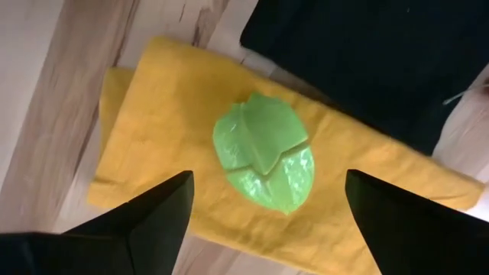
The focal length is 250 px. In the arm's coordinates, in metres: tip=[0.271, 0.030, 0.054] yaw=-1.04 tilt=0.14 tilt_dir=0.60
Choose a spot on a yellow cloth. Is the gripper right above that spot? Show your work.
Yellow cloth: at (189, 83)
Going straight down, the gripper lands at: (269, 161)
Offset right in the picture ≈ -0.049 m
Offset up in the picture ≈ 0.041 m
Picture right, in the arm's axes = (cos(yaw), sin(yaw)) = (cos(-1.04), sin(-1.04)) = (0.506, -0.862)
Picture up, in the arm's axes = (-sin(yaw), cos(yaw)) = (0.862, 0.506)
Move = offset right * picture right + offset up * picture up = -0.049 * (0.506, -0.862) + 0.041 * (0.862, 0.506) = (0.011, 0.063) m
New position = tip + move = (0.271, 0.030) + (0.011, 0.063) = (0.282, 0.093) m
Length of the move = sqrt(0.011^2 + 0.063^2) = 0.064 m
Lined up (within 0.02 m)? 0.064 >= 0.02, so no
